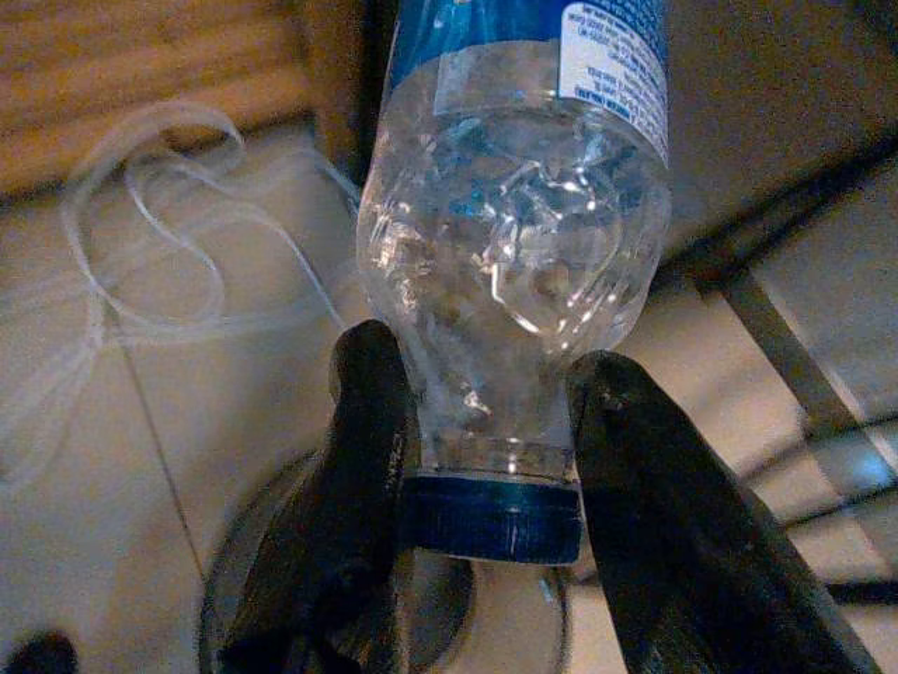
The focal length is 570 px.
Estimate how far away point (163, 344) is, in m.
0.691
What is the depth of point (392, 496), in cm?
6.5
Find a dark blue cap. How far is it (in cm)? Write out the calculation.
Location: (497, 520)
Endpoints: (487, 558), (494, 481)
Size in the image = √((494 - 487)² + (558 - 481)²) = 77 px
Physical size ≈ 1.1 cm
Depth = focal length × physical size / size in the image = 570 × 1.1 / 77 = 8.1 cm
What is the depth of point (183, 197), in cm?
74.9
